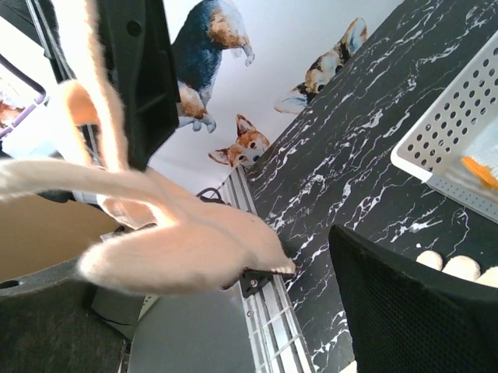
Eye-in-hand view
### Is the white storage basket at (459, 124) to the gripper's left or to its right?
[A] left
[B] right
B

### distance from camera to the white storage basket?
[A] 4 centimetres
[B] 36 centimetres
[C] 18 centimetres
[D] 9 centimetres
B

